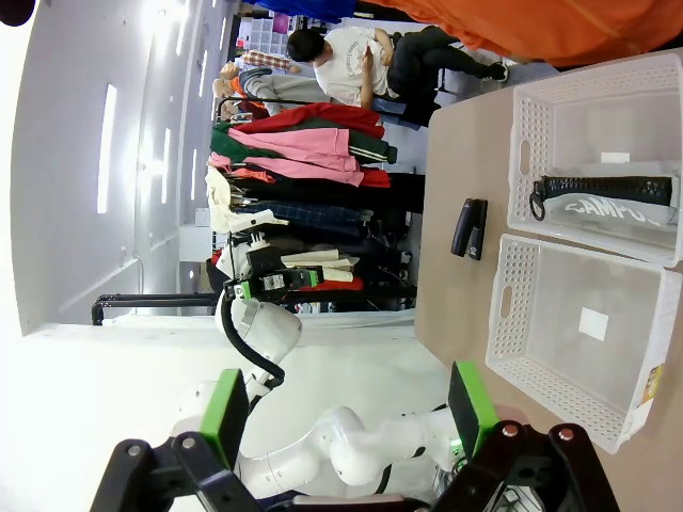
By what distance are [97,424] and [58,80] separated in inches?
84.69

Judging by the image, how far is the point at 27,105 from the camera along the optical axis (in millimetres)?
1563

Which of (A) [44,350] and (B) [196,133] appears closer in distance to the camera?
(A) [44,350]

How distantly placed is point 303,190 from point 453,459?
54.69 inches

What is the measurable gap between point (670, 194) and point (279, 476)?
2.956 ft

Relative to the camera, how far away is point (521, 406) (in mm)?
588

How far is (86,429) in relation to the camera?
1.635 metres

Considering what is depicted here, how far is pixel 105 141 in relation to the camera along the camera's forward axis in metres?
2.738

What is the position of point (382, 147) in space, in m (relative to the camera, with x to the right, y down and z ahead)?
(0.197, -0.568, 1.871)

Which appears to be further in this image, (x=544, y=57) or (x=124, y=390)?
(x=124, y=390)

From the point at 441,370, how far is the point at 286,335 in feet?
5.258

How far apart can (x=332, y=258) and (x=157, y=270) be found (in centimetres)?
321.7

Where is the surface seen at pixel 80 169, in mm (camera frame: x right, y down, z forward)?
(-1972, -697, 2390)

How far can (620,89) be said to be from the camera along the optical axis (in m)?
0.363

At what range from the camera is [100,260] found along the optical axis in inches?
111.65

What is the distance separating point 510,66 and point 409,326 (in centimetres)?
160.4

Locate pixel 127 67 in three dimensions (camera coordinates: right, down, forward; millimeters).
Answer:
(-2034, -1833, 2942)

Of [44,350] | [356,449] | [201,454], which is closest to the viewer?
[201,454]

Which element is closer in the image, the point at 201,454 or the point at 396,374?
the point at 201,454

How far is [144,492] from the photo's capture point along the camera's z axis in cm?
7.9

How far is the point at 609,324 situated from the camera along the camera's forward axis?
41.8 cm

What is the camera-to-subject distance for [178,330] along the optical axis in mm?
1940

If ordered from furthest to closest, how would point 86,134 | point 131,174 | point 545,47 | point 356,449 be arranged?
1. point 131,174
2. point 86,134
3. point 356,449
4. point 545,47
